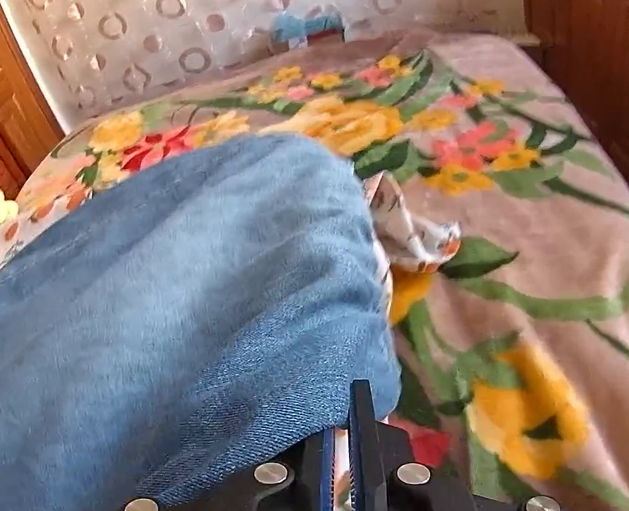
<question>Need the farther of the blanket near (579, 313) and the spot at (211, 203) from the camera.
Options: the spot at (211, 203) | the blanket near (579, 313)</question>
<answer>the blanket near (579, 313)</answer>
<question>Can you tell how far the spot at (623, 73) is from the camera?
Options: 931 mm | 584 mm</question>
<answer>931 mm</answer>
<question>Please report the distance between the lens and the spot at (206, 359).
Options: 141 mm | 249 mm</question>
<answer>141 mm</answer>
